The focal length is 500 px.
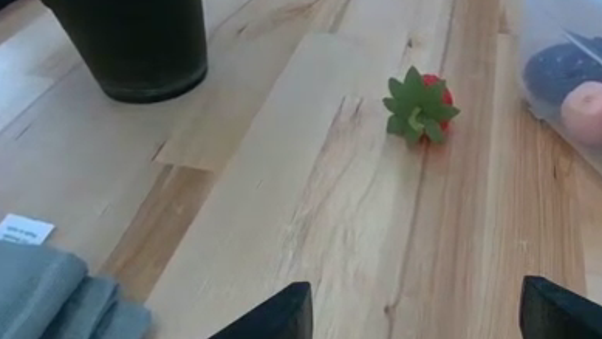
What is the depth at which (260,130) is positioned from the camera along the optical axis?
284 millimetres

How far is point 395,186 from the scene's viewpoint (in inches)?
9.59

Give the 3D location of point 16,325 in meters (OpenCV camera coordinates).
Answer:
(-0.095, 0.053, 0.178)

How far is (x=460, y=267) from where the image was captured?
205 millimetres

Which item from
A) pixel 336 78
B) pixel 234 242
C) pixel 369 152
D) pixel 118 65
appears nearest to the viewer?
pixel 234 242

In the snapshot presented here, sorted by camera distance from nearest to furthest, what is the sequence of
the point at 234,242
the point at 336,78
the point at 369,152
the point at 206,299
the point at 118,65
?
the point at 206,299 → the point at 234,242 → the point at 369,152 → the point at 118,65 → the point at 336,78

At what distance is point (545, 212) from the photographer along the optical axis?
0.223m

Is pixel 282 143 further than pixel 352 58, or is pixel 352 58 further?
pixel 352 58

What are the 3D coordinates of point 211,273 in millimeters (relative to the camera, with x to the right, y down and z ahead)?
(-37, 44, 215)

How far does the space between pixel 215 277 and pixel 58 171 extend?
113 mm

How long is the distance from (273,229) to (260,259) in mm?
17

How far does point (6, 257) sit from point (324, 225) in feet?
0.406

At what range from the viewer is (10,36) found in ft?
1.247

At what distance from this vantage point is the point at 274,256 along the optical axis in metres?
0.218

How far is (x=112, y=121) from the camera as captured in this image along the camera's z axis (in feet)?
0.982

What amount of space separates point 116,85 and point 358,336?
203 mm

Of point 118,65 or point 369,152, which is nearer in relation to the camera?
point 369,152

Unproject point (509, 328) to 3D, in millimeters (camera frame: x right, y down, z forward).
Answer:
(81, 62, 181)

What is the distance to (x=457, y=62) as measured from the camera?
1.059 ft

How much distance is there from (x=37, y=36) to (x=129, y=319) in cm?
26.2

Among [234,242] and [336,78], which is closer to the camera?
[234,242]

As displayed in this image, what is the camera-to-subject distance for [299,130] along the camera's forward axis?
11.08 inches

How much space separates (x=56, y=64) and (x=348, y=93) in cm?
19.0
